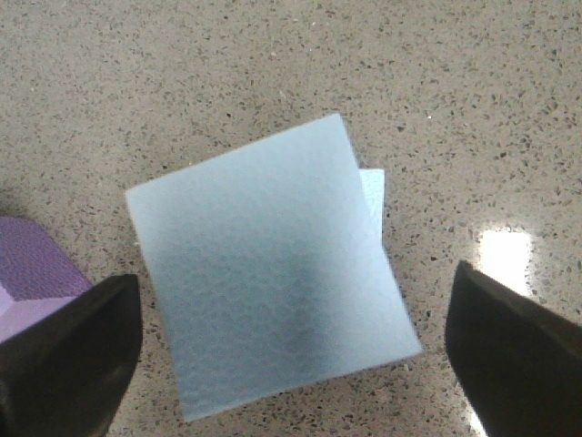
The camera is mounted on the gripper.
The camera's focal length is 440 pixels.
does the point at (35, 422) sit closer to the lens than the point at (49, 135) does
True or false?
true
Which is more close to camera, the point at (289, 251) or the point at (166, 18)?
the point at (289, 251)
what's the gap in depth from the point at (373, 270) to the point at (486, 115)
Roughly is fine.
5 inches
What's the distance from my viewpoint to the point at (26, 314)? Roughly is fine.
8 inches
